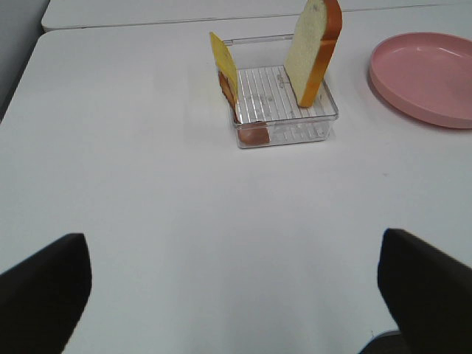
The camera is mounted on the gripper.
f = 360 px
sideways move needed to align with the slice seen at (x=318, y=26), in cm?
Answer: 11.3 centimetres right.
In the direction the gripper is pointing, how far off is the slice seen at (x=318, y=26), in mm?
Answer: Around 393 millimetres.
